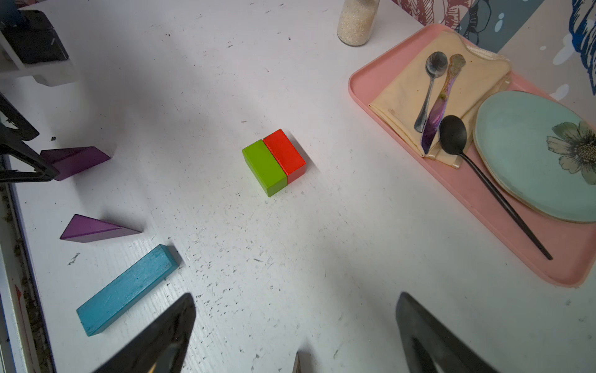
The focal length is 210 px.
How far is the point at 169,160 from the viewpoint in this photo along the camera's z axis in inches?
11.32

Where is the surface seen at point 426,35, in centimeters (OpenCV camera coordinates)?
(25.0, -26.6, 40.1)

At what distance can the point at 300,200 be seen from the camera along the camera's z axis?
276 millimetres

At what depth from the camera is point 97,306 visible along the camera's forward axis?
20.8cm

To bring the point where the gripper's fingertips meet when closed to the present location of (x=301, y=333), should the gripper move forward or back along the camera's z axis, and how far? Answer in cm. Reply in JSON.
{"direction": "forward", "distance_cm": 12.6}

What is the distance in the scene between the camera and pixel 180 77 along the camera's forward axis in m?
0.342

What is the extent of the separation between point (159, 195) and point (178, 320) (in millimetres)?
230

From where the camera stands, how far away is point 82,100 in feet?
1.038

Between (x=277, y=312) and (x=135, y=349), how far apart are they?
0.608 ft

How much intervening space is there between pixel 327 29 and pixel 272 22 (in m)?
0.109

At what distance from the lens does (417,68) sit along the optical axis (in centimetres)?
36.0

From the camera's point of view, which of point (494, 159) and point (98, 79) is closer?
point (494, 159)

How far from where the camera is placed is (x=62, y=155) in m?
0.248

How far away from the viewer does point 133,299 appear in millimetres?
213

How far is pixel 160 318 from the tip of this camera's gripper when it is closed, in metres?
0.054

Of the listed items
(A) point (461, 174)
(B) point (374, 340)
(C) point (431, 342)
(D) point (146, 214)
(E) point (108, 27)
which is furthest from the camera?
(E) point (108, 27)

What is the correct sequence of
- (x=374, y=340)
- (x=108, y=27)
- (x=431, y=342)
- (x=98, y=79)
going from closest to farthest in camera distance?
(x=431, y=342)
(x=374, y=340)
(x=98, y=79)
(x=108, y=27)

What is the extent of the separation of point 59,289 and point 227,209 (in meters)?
0.189

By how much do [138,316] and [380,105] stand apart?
0.385 metres

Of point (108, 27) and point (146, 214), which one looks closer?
point (146, 214)

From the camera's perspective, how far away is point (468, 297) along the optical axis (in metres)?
0.243

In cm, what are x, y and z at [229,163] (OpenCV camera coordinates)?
(-9.4, -2.8, 29.1)

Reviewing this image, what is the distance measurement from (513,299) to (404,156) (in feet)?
0.659

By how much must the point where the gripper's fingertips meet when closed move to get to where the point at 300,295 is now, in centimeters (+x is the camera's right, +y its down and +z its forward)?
(0.3, 6.5, 14.0)

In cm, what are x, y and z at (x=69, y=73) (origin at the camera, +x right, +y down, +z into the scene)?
(-21.7, -9.9, 19.9)

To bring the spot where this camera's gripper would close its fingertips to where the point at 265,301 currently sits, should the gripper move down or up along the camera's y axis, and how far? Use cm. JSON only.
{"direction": "down", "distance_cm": 7.0}

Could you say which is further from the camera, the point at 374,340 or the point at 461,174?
the point at 461,174
